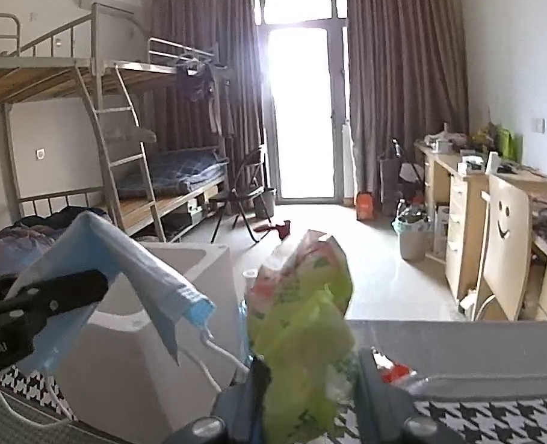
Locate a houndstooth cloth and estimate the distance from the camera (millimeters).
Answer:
(523, 431), 269 millimeters

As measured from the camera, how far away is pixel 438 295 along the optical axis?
1.999m

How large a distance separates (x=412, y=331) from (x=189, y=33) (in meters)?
4.045

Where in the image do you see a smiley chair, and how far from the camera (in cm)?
(508, 239), 96.2 cm

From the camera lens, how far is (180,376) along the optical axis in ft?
0.983

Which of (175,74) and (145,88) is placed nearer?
(175,74)

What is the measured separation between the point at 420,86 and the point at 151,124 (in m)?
2.889

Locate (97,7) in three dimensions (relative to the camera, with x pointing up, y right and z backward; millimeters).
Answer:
(1273, -1050, -1720)

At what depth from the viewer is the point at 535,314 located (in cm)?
83.2

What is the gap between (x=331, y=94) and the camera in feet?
12.097

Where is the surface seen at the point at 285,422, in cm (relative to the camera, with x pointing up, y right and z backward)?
(-5.4, 0.2, -8.9)

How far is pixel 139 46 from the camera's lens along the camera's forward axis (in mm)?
3682

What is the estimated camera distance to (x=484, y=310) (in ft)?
4.130

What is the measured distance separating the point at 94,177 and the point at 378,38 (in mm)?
3029

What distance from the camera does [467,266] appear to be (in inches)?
66.56

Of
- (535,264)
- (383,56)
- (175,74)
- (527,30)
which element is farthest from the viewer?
(383,56)

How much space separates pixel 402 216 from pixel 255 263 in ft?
3.623

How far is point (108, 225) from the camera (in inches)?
7.10

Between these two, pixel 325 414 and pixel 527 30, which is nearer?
pixel 325 414
